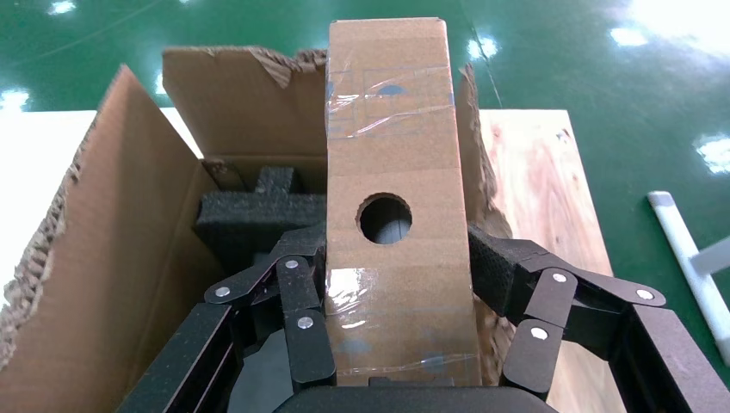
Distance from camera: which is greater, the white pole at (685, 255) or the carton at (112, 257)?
The white pole
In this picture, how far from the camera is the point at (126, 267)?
33.1 cm
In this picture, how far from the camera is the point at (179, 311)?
41.5 cm
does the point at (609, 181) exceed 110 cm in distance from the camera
Yep
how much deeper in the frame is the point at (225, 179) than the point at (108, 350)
18.3 cm
